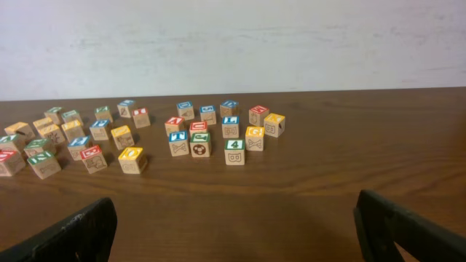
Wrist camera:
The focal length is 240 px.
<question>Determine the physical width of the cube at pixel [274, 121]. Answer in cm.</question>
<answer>3.6 centimetres</answer>
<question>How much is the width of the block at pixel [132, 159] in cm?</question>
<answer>4.1 centimetres</answer>
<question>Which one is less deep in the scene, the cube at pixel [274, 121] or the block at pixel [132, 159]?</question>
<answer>The block</answer>
